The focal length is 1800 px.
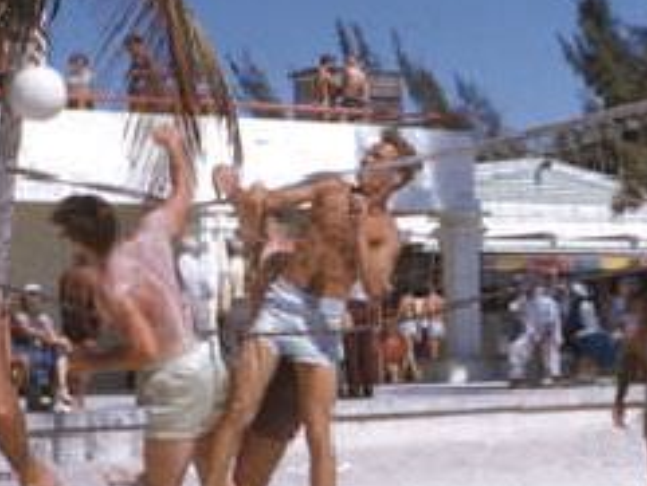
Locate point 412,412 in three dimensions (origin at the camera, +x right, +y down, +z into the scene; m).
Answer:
(0.82, 1.56, 16.78)

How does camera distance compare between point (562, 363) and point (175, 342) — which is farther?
point (562, 363)

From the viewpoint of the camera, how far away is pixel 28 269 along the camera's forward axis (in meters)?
20.2

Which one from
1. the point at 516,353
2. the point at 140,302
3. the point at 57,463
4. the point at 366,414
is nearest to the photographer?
the point at 140,302

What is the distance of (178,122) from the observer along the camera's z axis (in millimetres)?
13519

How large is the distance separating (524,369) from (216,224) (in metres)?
5.66

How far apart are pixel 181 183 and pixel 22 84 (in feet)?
17.1

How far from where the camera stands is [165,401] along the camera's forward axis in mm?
6195

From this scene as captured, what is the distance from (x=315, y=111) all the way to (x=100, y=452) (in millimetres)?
7239

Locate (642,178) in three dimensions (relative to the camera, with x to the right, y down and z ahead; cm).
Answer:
(307, -61, 1714)

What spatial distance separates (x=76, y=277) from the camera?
10.4 metres

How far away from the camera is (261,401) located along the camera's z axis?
6895mm

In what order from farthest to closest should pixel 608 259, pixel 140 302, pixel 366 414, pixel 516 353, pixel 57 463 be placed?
pixel 608 259 → pixel 516 353 → pixel 366 414 → pixel 57 463 → pixel 140 302

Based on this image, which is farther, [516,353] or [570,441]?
[516,353]

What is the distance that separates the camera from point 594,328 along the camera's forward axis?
2055cm

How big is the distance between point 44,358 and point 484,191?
950 centimetres

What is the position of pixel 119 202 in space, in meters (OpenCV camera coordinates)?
(-2.13, -0.43, 19.28)

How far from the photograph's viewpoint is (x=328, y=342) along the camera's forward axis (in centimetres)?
691

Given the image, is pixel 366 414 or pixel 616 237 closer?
pixel 366 414

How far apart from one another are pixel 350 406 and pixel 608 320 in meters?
5.38

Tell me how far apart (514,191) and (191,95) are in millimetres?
13037

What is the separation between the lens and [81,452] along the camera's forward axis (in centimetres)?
1432

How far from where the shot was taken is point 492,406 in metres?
17.1
